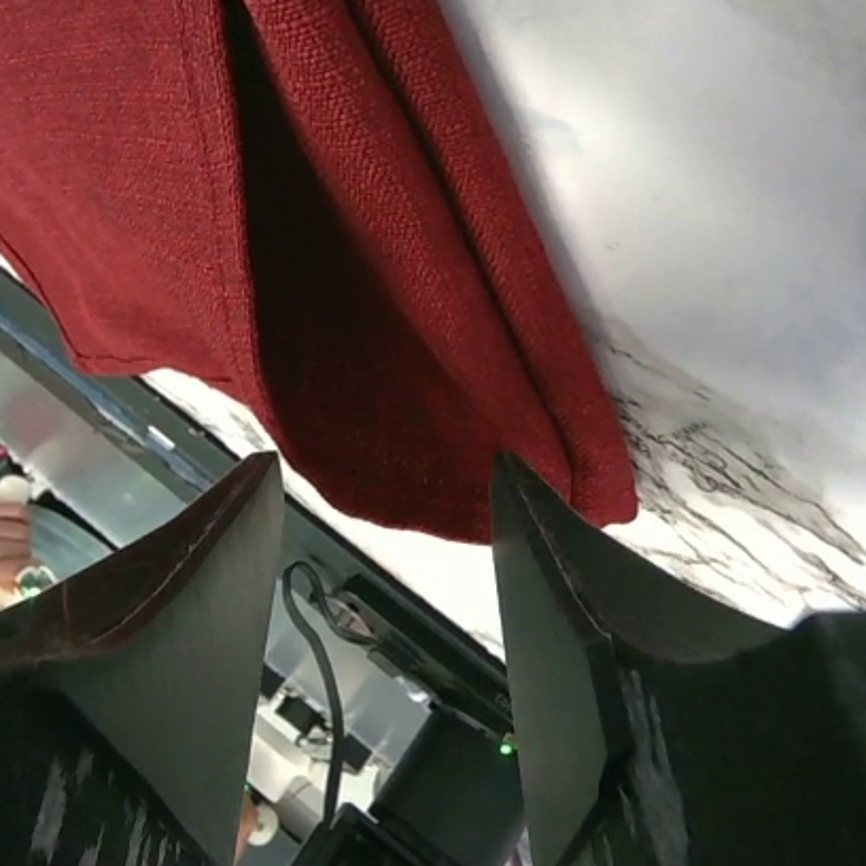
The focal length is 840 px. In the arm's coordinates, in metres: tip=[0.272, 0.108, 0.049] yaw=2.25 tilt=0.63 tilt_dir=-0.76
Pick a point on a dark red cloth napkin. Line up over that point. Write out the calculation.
Dark red cloth napkin: at (172, 64)
Where the gripper would land: (447, 392)
Offset right in the picture ≈ -0.059 m
Offset up in the picture ≈ 0.048 m
Picture right, in the arm's axes = (cos(yaw), sin(yaw)) = (cos(2.25), sin(2.25)) = (-0.628, 0.778)
Picture up, in the arm's axes = (-sin(yaw), cos(yaw)) = (-0.778, -0.628)
Move = offset right * picture right + offset up * picture up = -0.059 * (-0.628, 0.778) + 0.048 * (-0.778, -0.628) = (0.000, -0.076) m
New position = tip + move = (0.272, 0.108) + (0.000, -0.076) = (0.272, 0.032) m
Distance to move = sqrt(0.000^2 + (-0.076)^2) = 0.076 m
Lined up already (within 0.02 m)? 0.076 >= 0.02, so no
